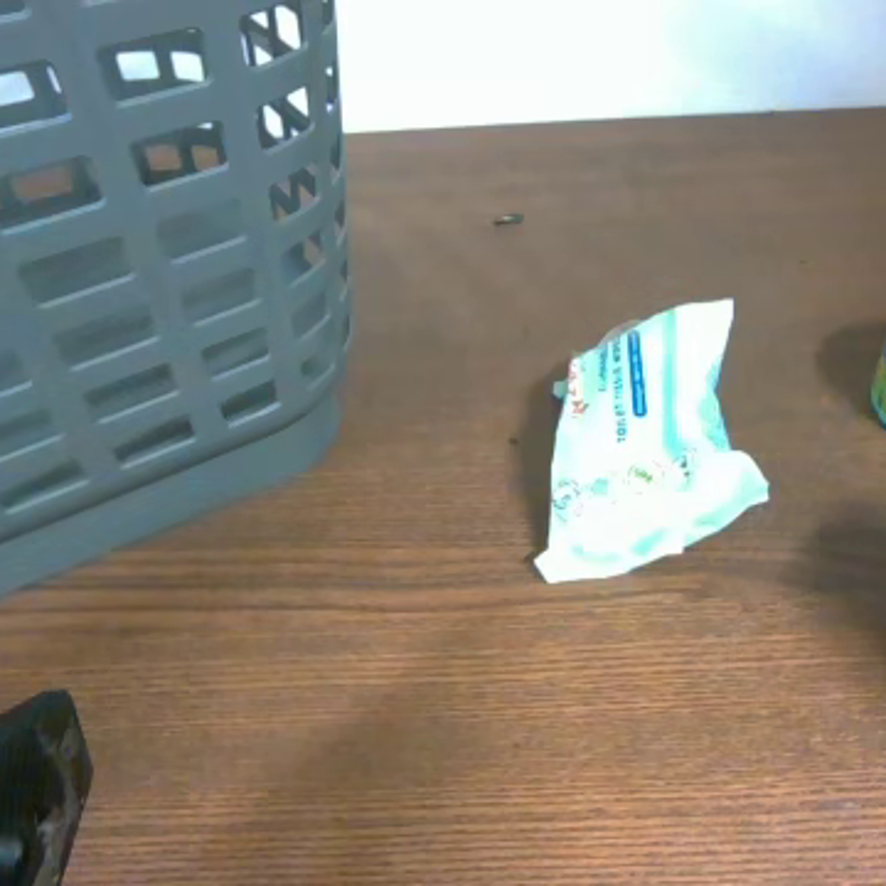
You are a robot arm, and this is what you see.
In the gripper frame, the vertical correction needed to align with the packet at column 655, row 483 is 51 millimeters down.
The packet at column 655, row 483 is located 177 millimeters from the end effector's fingertips.
